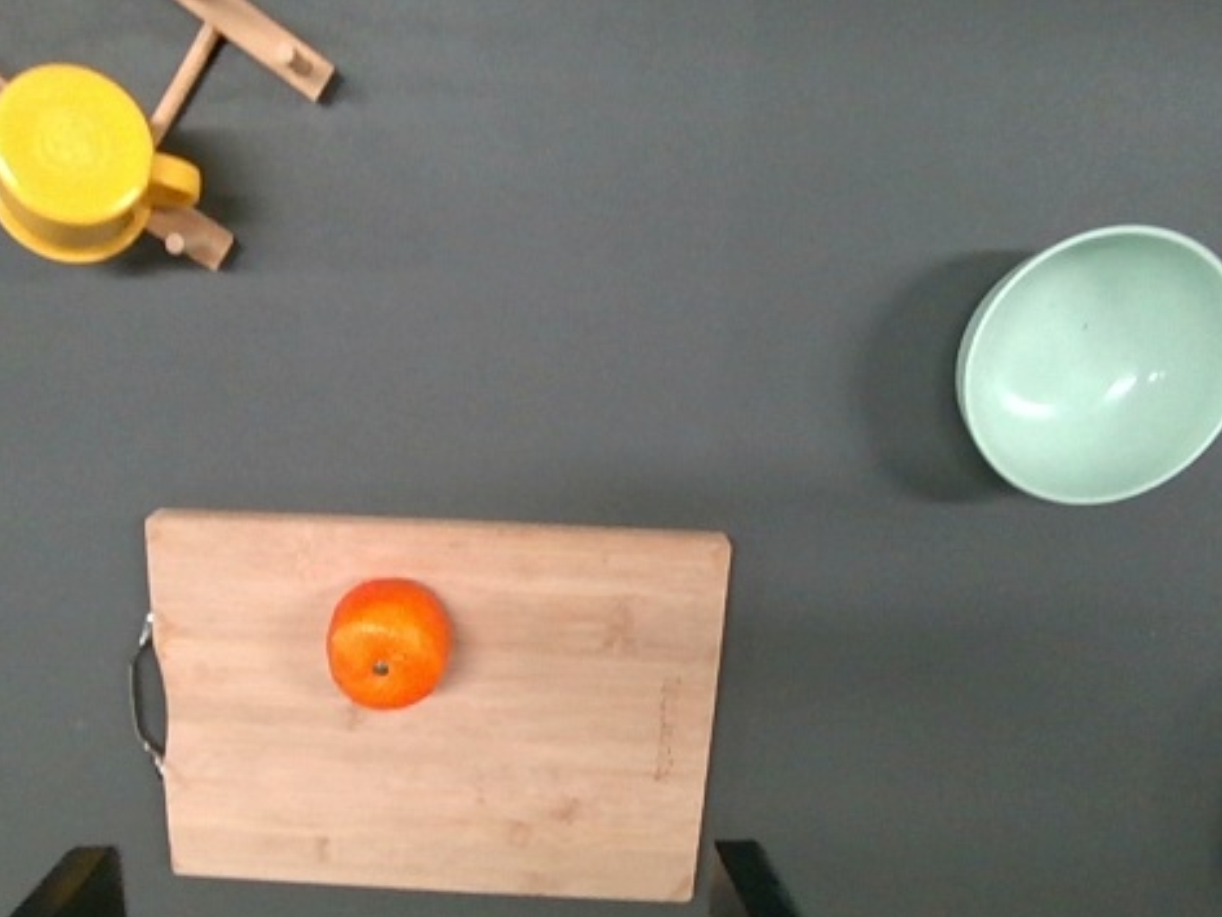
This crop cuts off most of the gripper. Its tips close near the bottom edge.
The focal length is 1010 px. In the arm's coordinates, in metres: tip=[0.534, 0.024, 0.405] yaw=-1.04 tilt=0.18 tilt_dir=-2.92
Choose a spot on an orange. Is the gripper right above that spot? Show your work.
Orange: at (387, 641)
Spot straight below the gripper: (505, 448)
Error right in the picture ≈ -0.062 m
Error up in the picture ≈ -0.089 m
Picture right, in the arm's axes = (cos(yaw), sin(yaw)) = (cos(-1.04), sin(-1.04)) = (0.506, -0.862)
Picture up, in the arm's axes = (-sin(yaw), cos(yaw)) = (0.862, 0.506)
Move = error right × picture right + error up × picture up = -0.062 × (0.506, -0.862) + (-0.089) × (0.862, 0.506) = (-0.108, 0.008) m
New position = tip + move = (0.534, 0.024) + (-0.108, 0.008) = (0.426, 0.032) m
Length of the move = √((-0.108)² + 0.008²) = 0.108 m
Lined up (within 0.02 m)? 0.108 ≥ 0.02, so no
